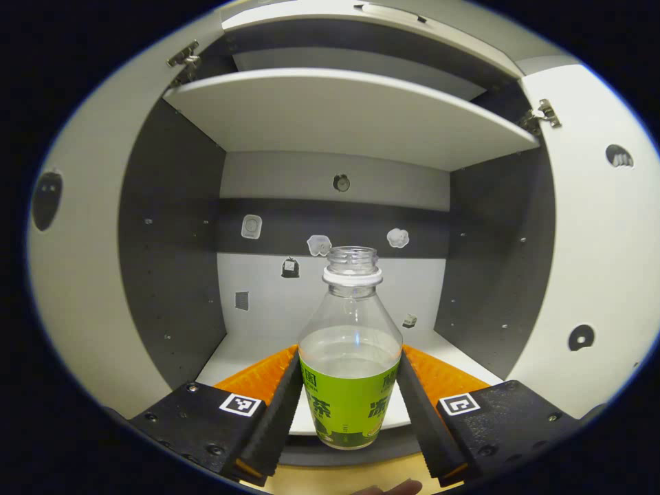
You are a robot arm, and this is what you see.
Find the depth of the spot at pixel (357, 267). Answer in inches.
About 4.3 inches.
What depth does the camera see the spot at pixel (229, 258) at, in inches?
About 15.3 inches.
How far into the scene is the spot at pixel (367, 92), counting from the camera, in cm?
About 17.6 centimetres.
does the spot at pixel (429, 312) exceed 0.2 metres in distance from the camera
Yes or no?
Yes.
